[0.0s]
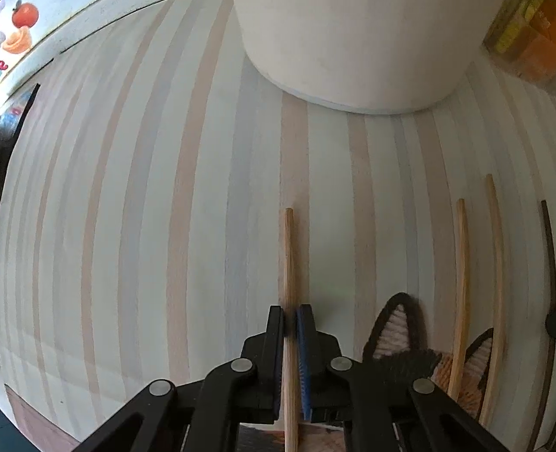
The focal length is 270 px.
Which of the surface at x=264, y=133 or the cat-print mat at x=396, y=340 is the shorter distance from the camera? The cat-print mat at x=396, y=340.
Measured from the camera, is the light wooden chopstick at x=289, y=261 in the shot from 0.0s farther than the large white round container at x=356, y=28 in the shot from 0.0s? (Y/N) Y.
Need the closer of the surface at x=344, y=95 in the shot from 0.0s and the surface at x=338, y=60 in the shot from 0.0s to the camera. The surface at x=338, y=60 in the shot from 0.0s.
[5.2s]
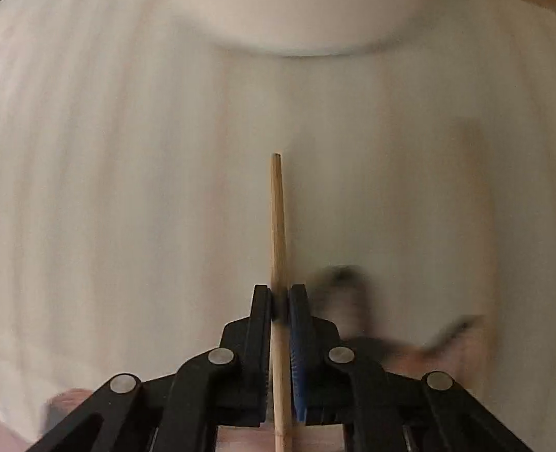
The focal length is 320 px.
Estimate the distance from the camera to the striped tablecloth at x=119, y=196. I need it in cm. 15.6 centimetres.
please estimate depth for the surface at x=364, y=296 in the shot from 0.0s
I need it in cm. 12.2 centimetres.
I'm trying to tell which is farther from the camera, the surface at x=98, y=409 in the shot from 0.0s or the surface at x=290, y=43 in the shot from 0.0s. The surface at x=98, y=409 in the shot from 0.0s.
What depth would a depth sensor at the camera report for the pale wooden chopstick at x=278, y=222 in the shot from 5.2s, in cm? 13.7 centimetres.
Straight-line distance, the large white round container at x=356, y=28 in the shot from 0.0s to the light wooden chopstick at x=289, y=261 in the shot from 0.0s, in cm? 11.3 centimetres.
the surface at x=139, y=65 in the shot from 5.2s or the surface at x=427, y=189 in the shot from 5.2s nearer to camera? The surface at x=427, y=189 in the shot from 5.2s.
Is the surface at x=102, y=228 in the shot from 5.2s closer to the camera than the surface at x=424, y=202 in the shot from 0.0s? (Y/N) N.
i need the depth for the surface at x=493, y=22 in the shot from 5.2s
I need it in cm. 14.1 centimetres.
